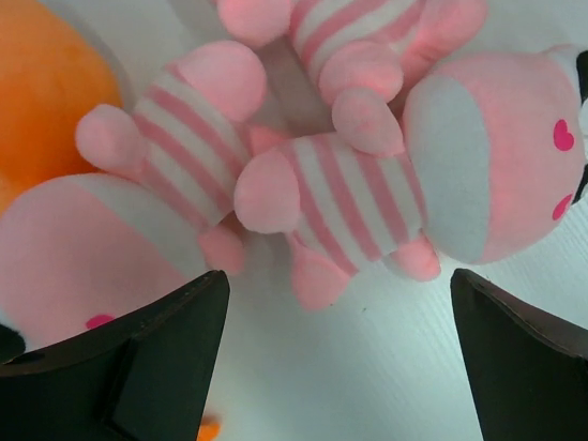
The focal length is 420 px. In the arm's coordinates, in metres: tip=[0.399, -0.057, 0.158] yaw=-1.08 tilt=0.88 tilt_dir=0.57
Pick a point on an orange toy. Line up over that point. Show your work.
Orange toy: at (47, 77)
Spot straight below the gripper: (354, 262)
Gap right in the image ≈ -0.161 m
Gap up in the image ≈ 0.101 m
Image right, in the arm's axes = (cos(yaw), sin(yaw)) = (cos(-1.08), sin(-1.08)) = (0.471, -0.882)
Image up, in the arm's axes = (-sin(yaw), cos(yaw)) = (0.882, 0.471)
Move = gap right · image right + gap up · image up = -0.161 · (0.471, -0.882) + 0.101 · (0.882, 0.471) = (0.013, 0.190) m
Goal = tip + move = (0.399, -0.057) + (0.013, 0.190) = (0.412, 0.133) m
Length of the move = √(0.013² + 0.190²) = 0.190 m
Lined up already (within 0.02 m)? 0.190 ≥ 0.02, so no
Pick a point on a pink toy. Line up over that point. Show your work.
Pink toy: at (493, 168)
Spot straight below the gripper: (354, 262)
Gap right in the image ≈ 0.067 m
Gap up in the image ≈ 0.047 m
Image right, in the arm's axes = (cos(yaw), sin(yaw)) = (cos(-1.08), sin(-1.08)) = (0.471, -0.882)
Image up, in the arm's axes = (-sin(yaw), cos(yaw)) = (0.882, 0.471)
Move = gap right · image right + gap up · image up = 0.067 · (0.471, -0.882) + 0.047 · (0.882, 0.471) = (0.073, -0.037) m
Goal = tip + move = (0.399, -0.057) + (0.073, -0.037) = (0.472, -0.094) m
Length of the move = √(0.073² + (-0.037)²) = 0.082 m
Lined up already (within 0.02 m)? 0.082 ≥ 0.02, so no
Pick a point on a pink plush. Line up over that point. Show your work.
Pink plush: at (183, 146)
Spot straight below the gripper: (354, 262)
Gap right in the image ≈ -0.087 m
Gap up in the image ≈ 0.062 m
Image right, in the arm's axes = (cos(yaw), sin(yaw)) = (cos(-1.08), sin(-1.08)) = (0.471, -0.882)
Image up, in the arm's axes = (-sin(yaw), cos(yaw)) = (0.882, 0.471)
Move = gap right · image right + gap up · image up = -0.087 · (0.471, -0.882) + 0.062 · (0.882, 0.471) = (0.014, 0.106) m
Goal = tip + move = (0.399, -0.057) + (0.014, 0.106) = (0.413, 0.049) m
Length of the move = √(0.014² + 0.106²) = 0.107 m
Lined up already (within 0.02 m)? 0.107 ≥ 0.02, so no
